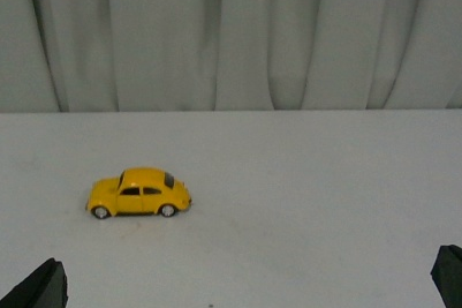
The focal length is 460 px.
Input: Can you estimate how wide the yellow toy car actually is (centimeters)? Round it.
Output: 5 cm
Input: What's your best estimate of how long the yellow toy car is (centimeters)? Round it.
Output: 11 cm
